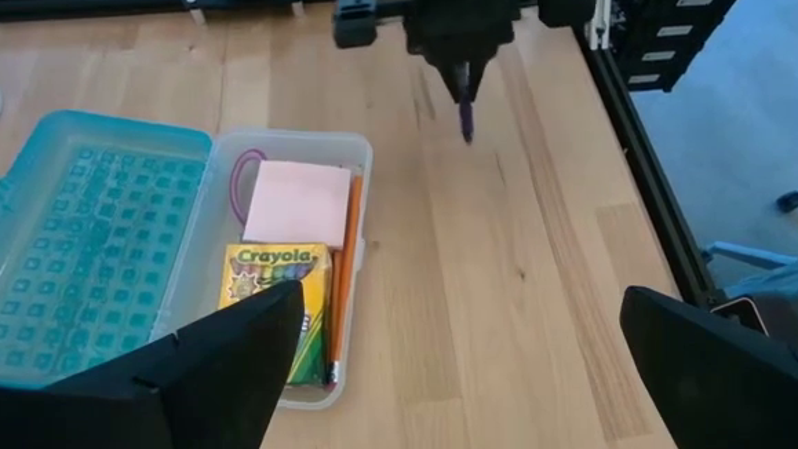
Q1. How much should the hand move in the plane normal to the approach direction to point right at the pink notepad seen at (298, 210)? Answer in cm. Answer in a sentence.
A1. The in-plane displacement from the gripper axis to the pink notepad seen at (298, 210) amounts to 10.8 cm left and 4.9 cm down.

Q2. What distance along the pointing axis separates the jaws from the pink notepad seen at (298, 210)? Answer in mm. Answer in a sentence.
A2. Moving straight along its axis, the tool tip reaches the level of the pink notepad seen at (298, 210) after 236 mm.

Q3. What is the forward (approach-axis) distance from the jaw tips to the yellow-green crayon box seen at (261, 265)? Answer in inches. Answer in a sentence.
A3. Depth-wise, along the approach, the yellow-green crayon box seen at (261, 265) lies in front of the fingers by 7.3 in.

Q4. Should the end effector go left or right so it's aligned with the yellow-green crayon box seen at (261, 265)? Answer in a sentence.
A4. With the gripper as reference, the yellow-green crayon box seen at (261, 265) sits to the left.

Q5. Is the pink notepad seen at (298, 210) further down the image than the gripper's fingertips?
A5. No.

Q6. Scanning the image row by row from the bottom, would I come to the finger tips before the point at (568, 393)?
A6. No.

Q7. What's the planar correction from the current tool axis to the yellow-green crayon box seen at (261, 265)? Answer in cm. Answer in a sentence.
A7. The sideways and vertical offset from the gripper's axis to the yellow-green crayon box seen at (261, 265) is 12.2 cm left and 7.3 cm down.

